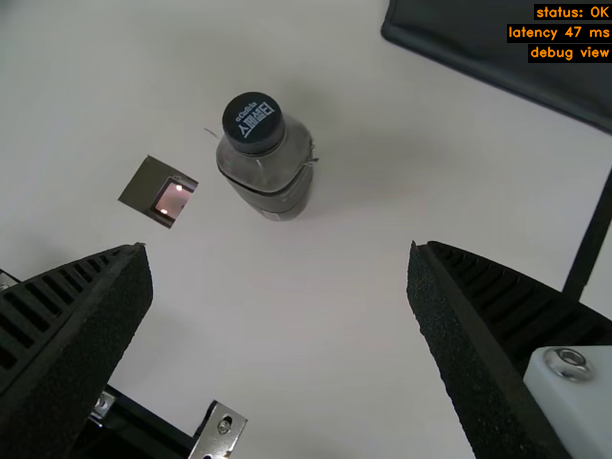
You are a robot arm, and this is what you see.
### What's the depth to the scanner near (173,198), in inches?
16.1 in

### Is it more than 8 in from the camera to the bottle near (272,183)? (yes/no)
yes

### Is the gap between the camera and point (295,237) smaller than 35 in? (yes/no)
yes

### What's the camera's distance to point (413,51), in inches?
17.0 in

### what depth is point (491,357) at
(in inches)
2.7 in

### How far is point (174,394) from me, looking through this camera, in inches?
14.3 in

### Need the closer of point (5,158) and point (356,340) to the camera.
point (356,340)

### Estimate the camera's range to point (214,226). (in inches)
15.7 in

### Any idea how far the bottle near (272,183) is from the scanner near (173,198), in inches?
7.0 in

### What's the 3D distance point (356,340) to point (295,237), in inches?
4.7 in

